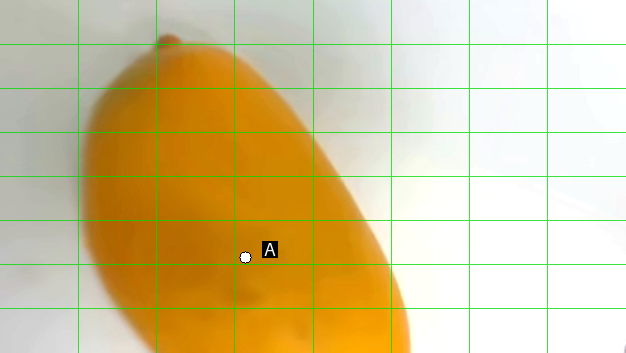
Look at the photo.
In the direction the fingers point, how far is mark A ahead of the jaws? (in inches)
Around 2.9in
